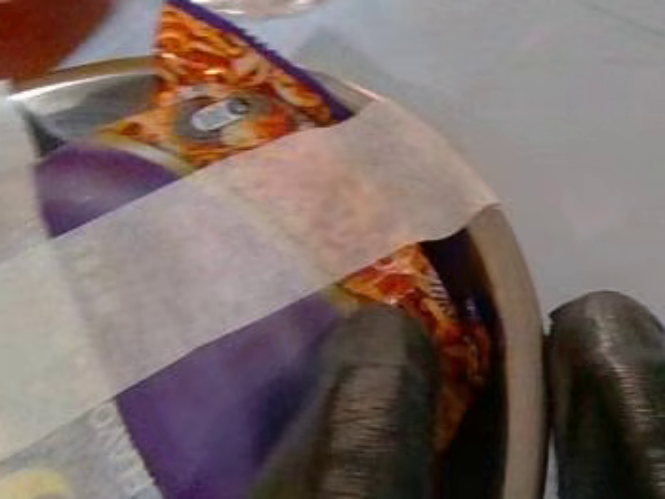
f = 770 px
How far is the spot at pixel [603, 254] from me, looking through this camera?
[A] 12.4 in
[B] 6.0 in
[B]

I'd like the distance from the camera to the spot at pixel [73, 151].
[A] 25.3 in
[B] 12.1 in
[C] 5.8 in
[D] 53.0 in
[C]

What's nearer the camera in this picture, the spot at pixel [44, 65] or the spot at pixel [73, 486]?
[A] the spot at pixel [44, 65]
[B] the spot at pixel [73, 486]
[B]

